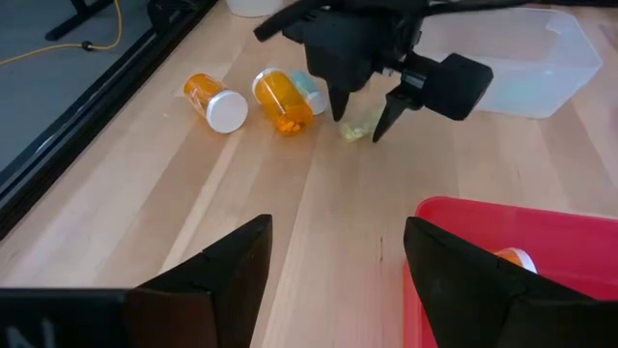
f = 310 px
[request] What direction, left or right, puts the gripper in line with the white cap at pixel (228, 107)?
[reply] left
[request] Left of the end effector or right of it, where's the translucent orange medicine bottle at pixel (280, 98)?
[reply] left
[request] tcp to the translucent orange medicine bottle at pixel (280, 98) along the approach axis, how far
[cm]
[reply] 24.2
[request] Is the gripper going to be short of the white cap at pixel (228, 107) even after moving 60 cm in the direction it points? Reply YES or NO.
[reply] NO
